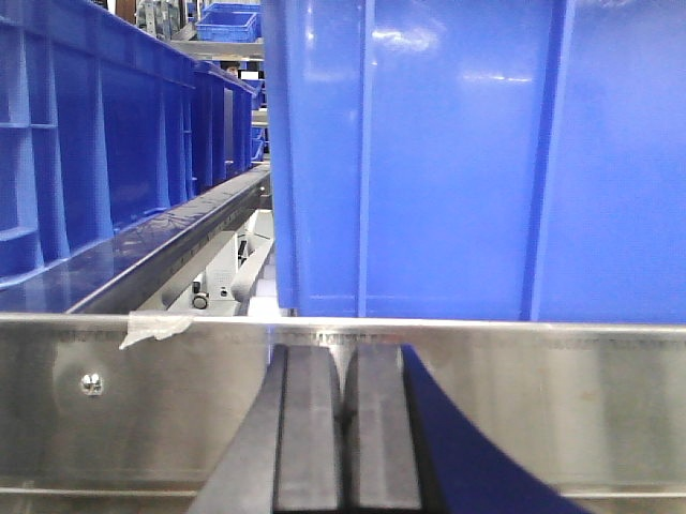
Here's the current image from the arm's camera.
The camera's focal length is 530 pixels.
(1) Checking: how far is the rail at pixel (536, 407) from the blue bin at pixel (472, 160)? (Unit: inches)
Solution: 4.2 inches.
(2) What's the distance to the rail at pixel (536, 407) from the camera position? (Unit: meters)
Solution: 0.224 meters.
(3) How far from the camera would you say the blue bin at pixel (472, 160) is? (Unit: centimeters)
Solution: 22.6 centimeters.
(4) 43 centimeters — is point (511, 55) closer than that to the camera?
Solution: Yes.
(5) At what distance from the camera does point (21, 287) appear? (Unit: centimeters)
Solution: 23.6 centimeters.
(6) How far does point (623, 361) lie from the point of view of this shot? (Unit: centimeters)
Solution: 22.5 centimeters.
